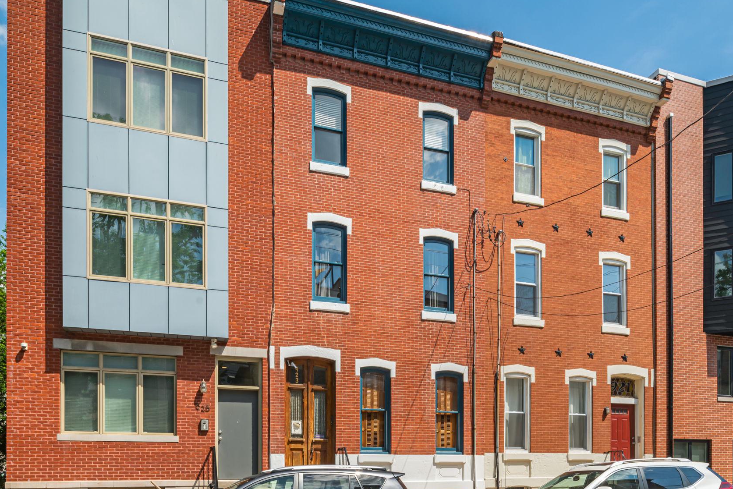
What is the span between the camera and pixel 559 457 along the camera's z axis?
70.6 ft

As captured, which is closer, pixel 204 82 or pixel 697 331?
pixel 204 82

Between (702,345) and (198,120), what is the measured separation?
1660 cm

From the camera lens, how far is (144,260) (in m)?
17.1

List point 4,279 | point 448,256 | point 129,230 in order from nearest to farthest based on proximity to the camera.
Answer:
point 129,230, point 448,256, point 4,279

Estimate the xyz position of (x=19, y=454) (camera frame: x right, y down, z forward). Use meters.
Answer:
(-6.78, 4.11, 15.66)

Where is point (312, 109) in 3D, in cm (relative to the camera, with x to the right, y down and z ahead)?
(-133, -331, 1951)

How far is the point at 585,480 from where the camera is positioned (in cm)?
1399

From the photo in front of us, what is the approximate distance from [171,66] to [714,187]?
17.1 meters

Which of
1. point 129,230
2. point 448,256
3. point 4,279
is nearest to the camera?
point 129,230

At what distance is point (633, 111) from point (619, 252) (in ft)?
14.3

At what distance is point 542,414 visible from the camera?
21.5m

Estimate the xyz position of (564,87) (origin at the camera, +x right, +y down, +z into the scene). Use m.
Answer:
(5.69, -4.49, 22.74)

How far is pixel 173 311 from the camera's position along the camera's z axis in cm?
1707

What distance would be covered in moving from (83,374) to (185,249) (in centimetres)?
336

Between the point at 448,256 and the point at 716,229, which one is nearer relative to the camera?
the point at 448,256

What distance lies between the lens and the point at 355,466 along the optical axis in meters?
12.7

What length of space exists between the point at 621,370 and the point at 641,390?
1.09 meters

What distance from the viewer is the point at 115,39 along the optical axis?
17.2 m

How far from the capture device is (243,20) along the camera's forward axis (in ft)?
61.7

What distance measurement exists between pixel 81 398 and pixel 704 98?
20.6 meters

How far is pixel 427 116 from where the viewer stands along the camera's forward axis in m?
21.2

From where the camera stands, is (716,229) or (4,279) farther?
(4,279)
